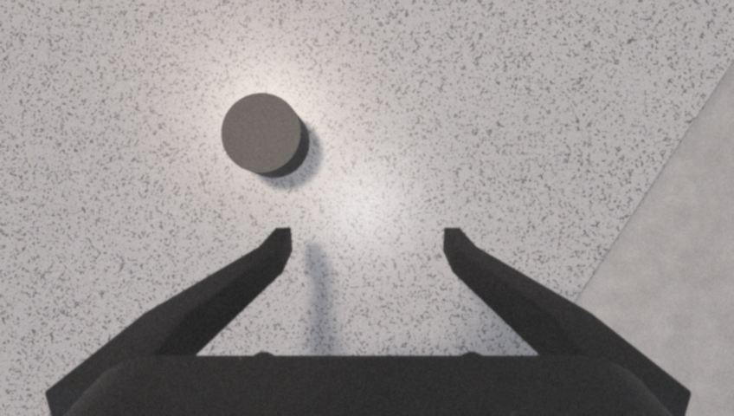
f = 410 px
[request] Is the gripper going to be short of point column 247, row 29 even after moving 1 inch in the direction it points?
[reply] Yes.
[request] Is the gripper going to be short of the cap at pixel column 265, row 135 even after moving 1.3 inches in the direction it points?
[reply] No.
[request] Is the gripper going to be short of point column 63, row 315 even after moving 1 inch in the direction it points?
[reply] No.
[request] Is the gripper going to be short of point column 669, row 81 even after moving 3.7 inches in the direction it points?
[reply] No.
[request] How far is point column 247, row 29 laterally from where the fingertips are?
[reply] Left by 2.3 inches.
